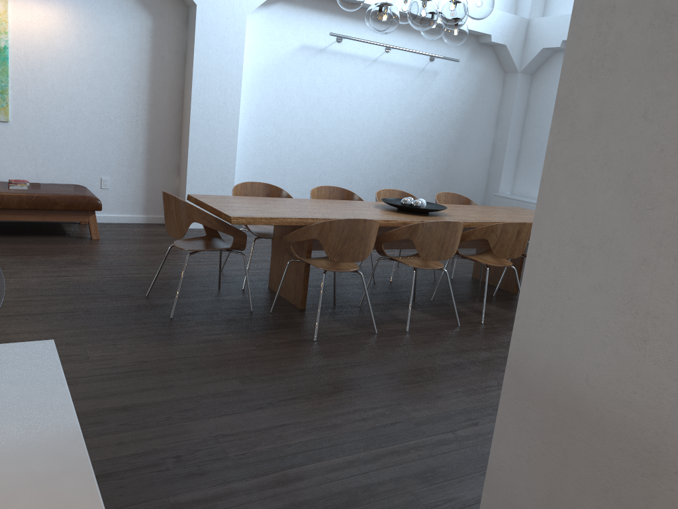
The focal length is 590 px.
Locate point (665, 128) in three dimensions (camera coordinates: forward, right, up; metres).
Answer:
(1.42, 0.79, 0.30)

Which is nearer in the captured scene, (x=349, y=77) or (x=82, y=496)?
(x=82, y=496)

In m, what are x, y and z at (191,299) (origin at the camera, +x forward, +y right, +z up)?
(4.47, -1.12, -0.35)

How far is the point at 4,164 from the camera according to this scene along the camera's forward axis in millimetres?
6233

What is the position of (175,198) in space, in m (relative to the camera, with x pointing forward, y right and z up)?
(3.98, -1.11, 0.38)

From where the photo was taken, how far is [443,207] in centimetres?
530

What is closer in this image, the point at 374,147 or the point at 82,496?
the point at 82,496

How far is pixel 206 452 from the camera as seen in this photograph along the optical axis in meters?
2.49

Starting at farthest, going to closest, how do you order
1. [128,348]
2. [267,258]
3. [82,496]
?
[267,258]
[128,348]
[82,496]

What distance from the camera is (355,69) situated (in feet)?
26.6

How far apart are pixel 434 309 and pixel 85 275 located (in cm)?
289

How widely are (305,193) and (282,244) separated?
3468 millimetres

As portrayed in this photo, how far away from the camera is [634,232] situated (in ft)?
4.90

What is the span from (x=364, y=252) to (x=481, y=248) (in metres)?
2.13

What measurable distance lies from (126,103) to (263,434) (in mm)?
5183

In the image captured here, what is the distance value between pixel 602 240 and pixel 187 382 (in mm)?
2281

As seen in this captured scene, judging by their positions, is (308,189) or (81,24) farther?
(308,189)

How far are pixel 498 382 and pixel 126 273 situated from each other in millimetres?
3154

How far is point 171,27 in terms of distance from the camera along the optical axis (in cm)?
675

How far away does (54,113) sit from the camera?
6.35 metres

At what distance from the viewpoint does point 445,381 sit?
352cm

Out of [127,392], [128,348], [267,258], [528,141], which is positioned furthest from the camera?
[528,141]

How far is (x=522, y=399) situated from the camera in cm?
181
